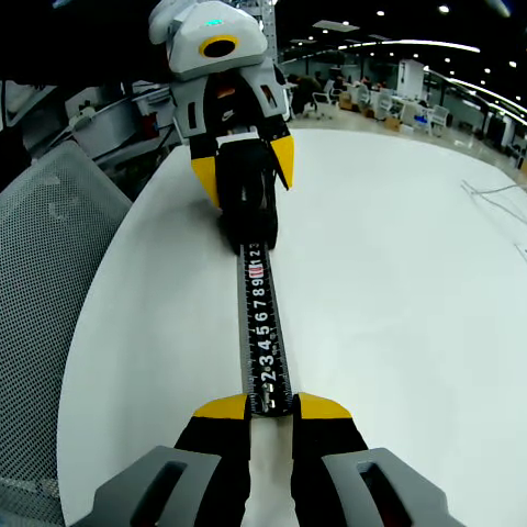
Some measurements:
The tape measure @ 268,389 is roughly 2.4 cm across.
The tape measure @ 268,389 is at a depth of 11.6 cm.
